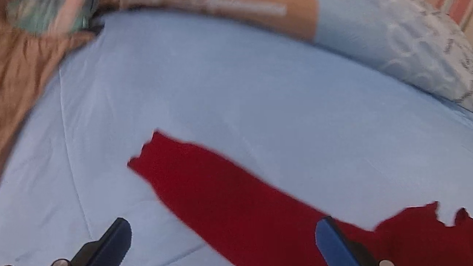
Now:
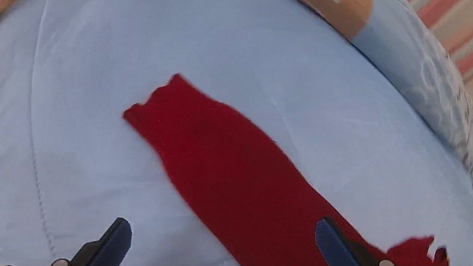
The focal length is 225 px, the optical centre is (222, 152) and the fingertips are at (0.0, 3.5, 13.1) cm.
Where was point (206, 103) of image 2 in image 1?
[177, 146]
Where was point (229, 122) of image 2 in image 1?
[196, 156]
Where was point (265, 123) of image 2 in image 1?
[226, 148]
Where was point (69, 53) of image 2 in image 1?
[88, 130]
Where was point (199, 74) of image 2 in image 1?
[173, 123]
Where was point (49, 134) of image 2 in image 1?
[86, 185]
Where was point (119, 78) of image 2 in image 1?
[122, 142]
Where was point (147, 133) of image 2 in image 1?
[144, 173]
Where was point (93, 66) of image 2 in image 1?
[105, 137]
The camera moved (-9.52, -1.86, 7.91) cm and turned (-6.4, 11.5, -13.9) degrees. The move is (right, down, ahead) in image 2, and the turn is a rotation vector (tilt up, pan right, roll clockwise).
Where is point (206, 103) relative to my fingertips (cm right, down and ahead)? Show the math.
Match in image 1: (177, 146)
Lens distortion: small
With the camera's turn undone = (177, 146) rotated by (6.4, -11.5, 13.9) degrees = (133, 102)
Shift in x = 133 - 206 = -73 px
Pixels from centre = 133 - 222 = -89 px
Depth = (focal length * move right - pixels from centre * move ahead) / shift = (225 * (-9.52) - (-89) * 7.91) / (-73) = (-2142 - (-703.99)) / (-73) = -1438.01 / (-73) = 19.7 cm
Right of the camera = (x - centre x) * depth / focal length = (206 - 222) * 19.7 / 225 = -1.4 cm
Down from the camera = (y - centre y) * depth / focal length = (103 - 152) * 19.7 / 225 = -4.3 cm
Offset = (right, down, depth) - fingertips = (-1.4, -4.3, 19.7) - (0.0, 3.5, 13.1) = (-1.4, -7.8, 6.6) cm
Between the fingers? no
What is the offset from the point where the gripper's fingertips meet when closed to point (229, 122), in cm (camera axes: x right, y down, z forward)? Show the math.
Match in image 1: (196, 156)
Lens distortion: small
With the camera's turn undone = (196, 156) rotated by (6.4, -11.5, 13.9) degrees = (152, 118)
Shift in x = 152 - 229 = -77 px
Pixels from centre = 152 - 222 = -70 px
Depth = (focal length * move right - pixels from centre * move ahead) / shift = (225 * (-9.52) - (-70) * 7.91) / (-77) = (-2142 - (-553.7)) / (-77) = -1588.3 / (-77) = 20.6 cm
Right of the camera = (x - centre x) * depth / focal length = (229 - 222) * 20.6 / 225 = 0.6 cm
Down from the camera = (y - centre y) * depth / focal length = (122 - 152) * 20.6 / 225 = -2.7 cm
Offset = (right, down, depth) - fingertips = (0.6, -2.7, 20.6) - (0.0, 3.5, 13.1) = (0.6, -6.2, 7.5) cm
Between the fingers? no
